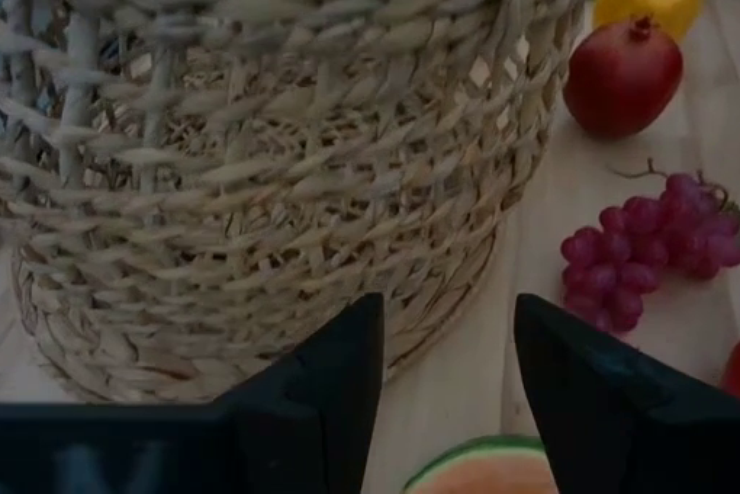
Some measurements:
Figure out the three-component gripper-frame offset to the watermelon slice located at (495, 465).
right: 0.028 m, then down: 0.120 m, then forward: 0.072 m
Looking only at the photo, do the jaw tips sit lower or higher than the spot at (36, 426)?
higher
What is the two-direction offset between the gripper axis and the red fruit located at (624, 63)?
right: 0.135 m, then up: 0.058 m
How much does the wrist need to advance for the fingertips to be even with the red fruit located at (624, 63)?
0.250 m
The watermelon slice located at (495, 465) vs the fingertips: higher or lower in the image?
lower
